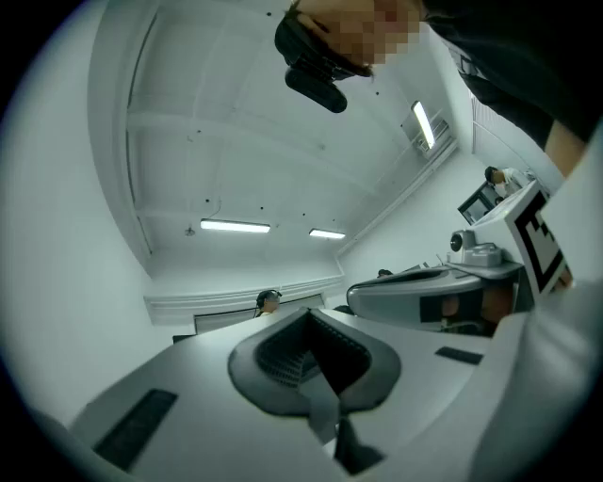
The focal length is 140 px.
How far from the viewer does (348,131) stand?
2029 mm

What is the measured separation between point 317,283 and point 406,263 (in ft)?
7.738

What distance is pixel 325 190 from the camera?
300.8cm

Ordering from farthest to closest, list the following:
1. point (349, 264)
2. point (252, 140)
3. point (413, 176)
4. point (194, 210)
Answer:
1. point (349, 264)
2. point (413, 176)
3. point (194, 210)
4. point (252, 140)

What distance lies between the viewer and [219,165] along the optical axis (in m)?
1.824

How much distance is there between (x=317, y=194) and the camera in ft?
9.969

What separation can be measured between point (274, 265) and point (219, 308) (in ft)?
5.422

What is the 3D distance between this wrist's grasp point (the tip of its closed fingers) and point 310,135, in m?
2.529

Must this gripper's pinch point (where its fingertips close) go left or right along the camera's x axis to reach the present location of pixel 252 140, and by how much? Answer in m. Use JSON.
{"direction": "left", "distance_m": 0.701}

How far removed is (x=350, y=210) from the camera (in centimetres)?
382.9

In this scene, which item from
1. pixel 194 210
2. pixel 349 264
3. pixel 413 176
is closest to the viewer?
pixel 194 210

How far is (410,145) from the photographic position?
234.0cm

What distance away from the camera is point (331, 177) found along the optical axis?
276.4 cm

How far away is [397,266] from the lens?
3.190m

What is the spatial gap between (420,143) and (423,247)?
2271mm

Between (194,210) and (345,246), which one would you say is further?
(345,246)

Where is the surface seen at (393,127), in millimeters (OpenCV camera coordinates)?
(1792, -2305, 2096)

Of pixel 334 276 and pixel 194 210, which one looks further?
pixel 334 276

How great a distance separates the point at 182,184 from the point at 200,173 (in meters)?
0.354

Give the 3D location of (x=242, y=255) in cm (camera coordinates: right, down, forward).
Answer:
(-149.6, 31.3, 336.3)

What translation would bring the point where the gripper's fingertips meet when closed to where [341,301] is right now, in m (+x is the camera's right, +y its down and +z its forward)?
(1.177, 1.771, 4.053)

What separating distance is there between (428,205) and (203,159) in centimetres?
451.8

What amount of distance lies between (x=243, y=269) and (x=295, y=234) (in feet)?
5.203

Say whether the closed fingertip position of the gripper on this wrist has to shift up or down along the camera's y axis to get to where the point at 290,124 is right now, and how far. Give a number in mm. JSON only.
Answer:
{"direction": "up", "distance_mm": 1772}

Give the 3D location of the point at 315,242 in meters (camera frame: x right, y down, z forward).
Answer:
(0.374, -0.017, 4.451)

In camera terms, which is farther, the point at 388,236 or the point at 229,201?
the point at 388,236

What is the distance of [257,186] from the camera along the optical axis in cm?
239.7
